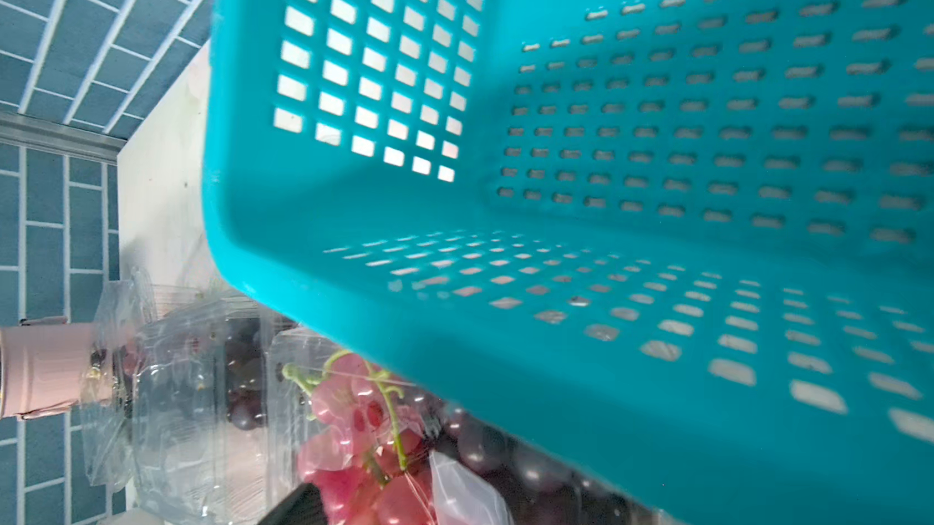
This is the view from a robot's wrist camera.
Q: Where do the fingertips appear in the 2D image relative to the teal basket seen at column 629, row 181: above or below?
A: In the 2D image, the fingertips are below the teal basket seen at column 629, row 181.
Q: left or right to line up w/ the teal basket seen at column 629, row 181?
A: The answer is right.
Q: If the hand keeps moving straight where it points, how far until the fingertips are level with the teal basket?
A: Roughly 9.1 cm.
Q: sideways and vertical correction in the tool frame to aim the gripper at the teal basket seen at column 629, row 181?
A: Shift 5.4 cm to the right and 5.3 cm up.
